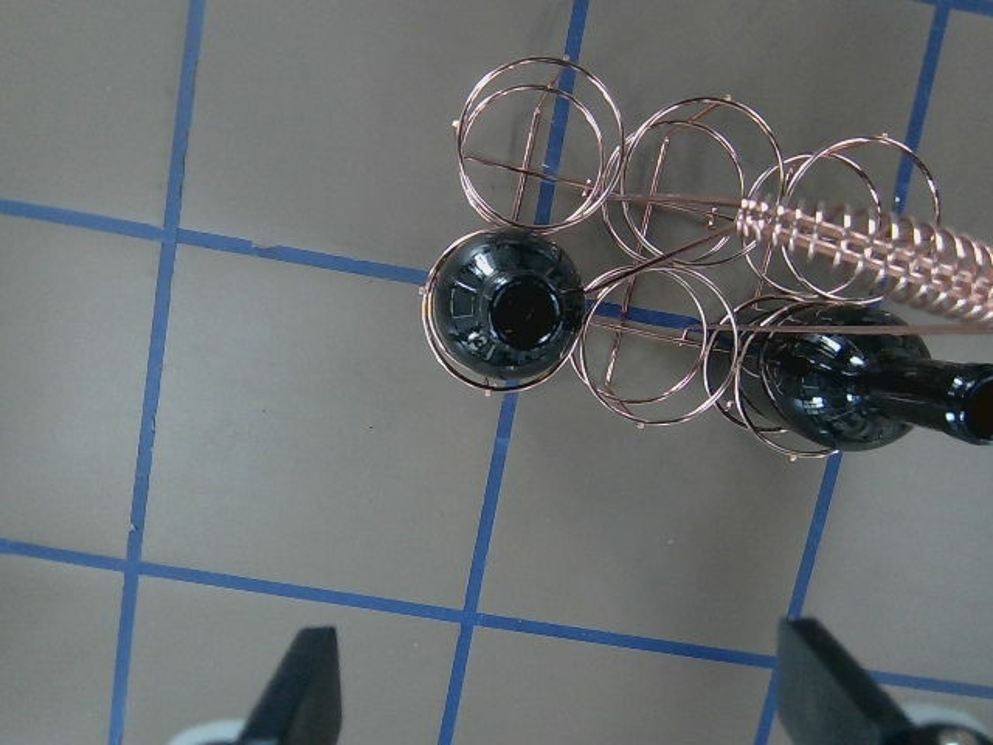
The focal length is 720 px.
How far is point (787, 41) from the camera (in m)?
0.472
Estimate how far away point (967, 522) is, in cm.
52.6
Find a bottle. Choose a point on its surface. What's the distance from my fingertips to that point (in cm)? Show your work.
Where the fingertips would meet: pixel (554, 637), depth ≈ 16.0 cm
Bottle: pixel (508, 306), depth ≈ 23.9 cm
Ahead = object depth - fingertip depth = 23.9 - 16.0 = 7.9 cm
Right of the fingertips ≈ -1.0 cm
Down from the fingertips ≈ -8.0 cm
Distance = sqrt(ahead^2 + right^2 + down^2) = sqrt(7.9^2 + (-1.0)^2 + (-8.0)^2) = 11.3 cm
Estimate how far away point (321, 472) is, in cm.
50.7
